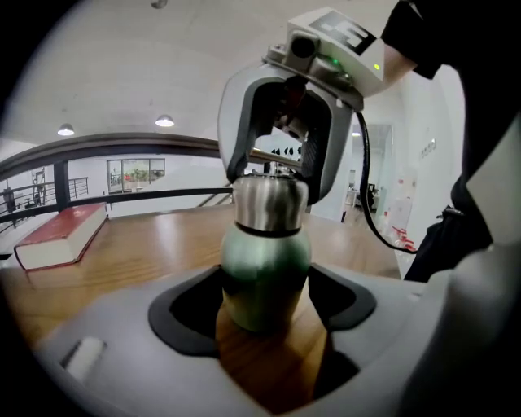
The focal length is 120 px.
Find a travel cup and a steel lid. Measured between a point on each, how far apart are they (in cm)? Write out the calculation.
Travel cup: at (264, 265), depth ≈ 6.5 cm
Steel lid: at (269, 204), depth ≈ 6.5 cm
Difference in the image plane ≈ 3.5 cm
Depth difference = 6.5 − 6.5 = 0.0 cm
Total distance = √(difference in the image plane² + depth difference²) = √(3.5² + 0.0²) = 3.5 cm
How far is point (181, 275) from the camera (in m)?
0.06
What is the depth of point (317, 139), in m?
0.08
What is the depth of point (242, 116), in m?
0.07
